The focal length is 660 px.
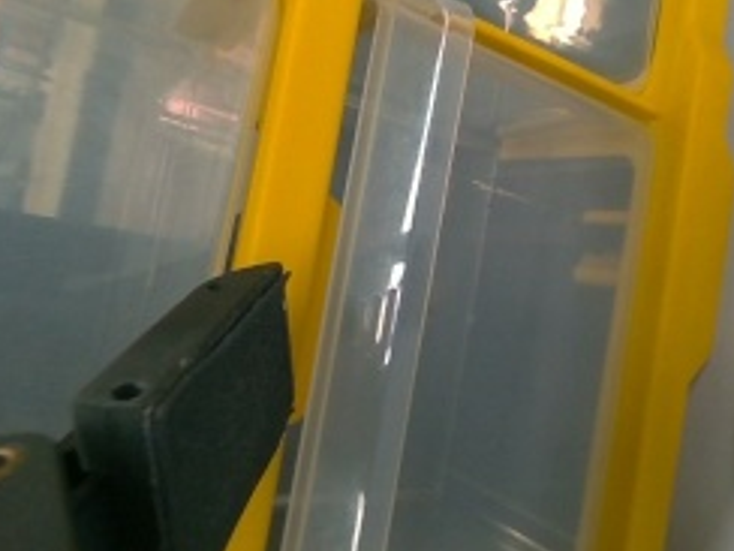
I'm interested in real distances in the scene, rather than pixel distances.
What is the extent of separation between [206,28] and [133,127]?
0.065 feet

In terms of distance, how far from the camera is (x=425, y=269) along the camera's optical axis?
0.112m

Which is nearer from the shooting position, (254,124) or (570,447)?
(254,124)

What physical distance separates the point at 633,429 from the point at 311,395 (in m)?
0.083

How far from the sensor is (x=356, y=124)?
0.120 meters

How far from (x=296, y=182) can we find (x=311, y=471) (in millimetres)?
48

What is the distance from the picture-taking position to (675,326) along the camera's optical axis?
0.486 feet

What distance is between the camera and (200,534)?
7.1cm

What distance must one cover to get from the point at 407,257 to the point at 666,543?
11.5 cm

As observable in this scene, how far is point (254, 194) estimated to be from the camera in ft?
0.369

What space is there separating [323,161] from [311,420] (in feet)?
0.143

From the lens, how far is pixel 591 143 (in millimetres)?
146

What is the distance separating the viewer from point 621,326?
0.502 feet

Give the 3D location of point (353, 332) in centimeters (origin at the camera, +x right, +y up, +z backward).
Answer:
(-0.2, -1.0, -11.3)

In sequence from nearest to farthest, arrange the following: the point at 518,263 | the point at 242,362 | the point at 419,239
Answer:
the point at 242,362, the point at 419,239, the point at 518,263

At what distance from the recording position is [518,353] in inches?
5.58

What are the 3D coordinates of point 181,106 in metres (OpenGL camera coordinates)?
(-0.029, 0.028, -0.112)

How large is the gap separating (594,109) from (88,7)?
102mm

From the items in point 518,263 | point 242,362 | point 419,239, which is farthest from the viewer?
point 518,263

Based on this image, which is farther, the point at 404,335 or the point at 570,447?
the point at 570,447

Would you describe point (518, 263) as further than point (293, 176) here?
Yes

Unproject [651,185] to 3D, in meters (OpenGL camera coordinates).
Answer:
(0.070, 0.022, -0.153)

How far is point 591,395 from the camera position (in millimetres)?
150
